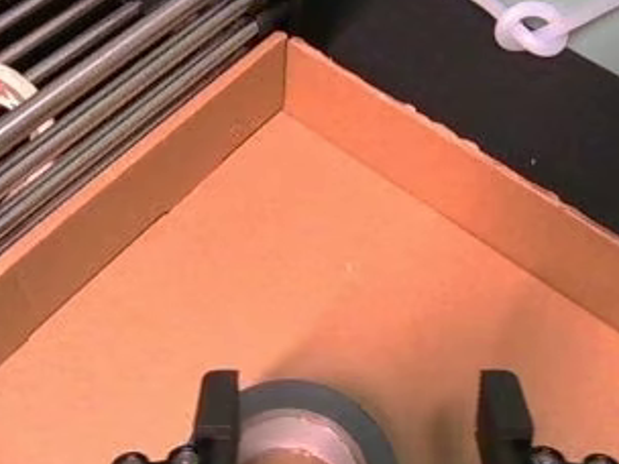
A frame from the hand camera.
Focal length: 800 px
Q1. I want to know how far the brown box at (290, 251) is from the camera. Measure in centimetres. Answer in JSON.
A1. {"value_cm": 28.2}

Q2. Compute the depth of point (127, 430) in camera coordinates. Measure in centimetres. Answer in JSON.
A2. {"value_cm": 24.7}

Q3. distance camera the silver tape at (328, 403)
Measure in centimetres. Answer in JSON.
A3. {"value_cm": 22.7}

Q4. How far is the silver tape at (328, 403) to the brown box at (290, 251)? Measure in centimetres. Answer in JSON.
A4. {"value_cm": 7.0}

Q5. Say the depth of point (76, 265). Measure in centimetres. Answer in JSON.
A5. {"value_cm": 25.9}

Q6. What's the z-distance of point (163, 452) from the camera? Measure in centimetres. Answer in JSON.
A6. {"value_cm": 24.4}

